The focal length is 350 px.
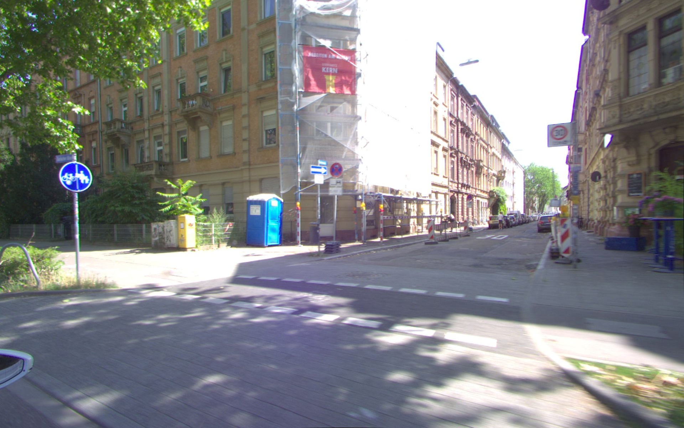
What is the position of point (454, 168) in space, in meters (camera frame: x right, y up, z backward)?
(12.20, 5.47, -38.05)

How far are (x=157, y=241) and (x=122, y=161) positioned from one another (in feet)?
58.8

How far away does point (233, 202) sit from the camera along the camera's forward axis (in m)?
21.8

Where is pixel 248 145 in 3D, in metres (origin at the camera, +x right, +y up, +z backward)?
(-5.46, 4.22, -20.41)

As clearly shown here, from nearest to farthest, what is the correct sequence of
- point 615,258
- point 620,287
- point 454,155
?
point 620,287, point 615,258, point 454,155

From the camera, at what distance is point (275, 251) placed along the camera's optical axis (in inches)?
548

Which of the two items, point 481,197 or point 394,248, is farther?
point 481,197

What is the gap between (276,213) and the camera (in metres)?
15.7

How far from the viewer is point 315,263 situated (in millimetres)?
11296

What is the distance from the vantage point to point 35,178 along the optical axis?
916 inches

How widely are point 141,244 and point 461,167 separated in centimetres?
3438

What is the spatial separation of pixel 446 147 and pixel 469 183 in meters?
9.75

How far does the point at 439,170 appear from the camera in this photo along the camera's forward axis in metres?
33.4

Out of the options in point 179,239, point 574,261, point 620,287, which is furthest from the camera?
point 179,239

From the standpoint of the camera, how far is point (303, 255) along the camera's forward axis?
12.7 metres

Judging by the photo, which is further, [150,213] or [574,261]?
[150,213]

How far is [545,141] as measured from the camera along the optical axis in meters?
9.45

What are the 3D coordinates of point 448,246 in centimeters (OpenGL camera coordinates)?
(519, -124, -1709)

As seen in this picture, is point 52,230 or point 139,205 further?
point 52,230

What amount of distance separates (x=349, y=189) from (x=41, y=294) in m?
14.4

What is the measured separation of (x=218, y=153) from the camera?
22.1 m

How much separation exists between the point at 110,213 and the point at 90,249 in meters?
2.66

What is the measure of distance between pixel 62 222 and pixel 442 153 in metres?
30.7
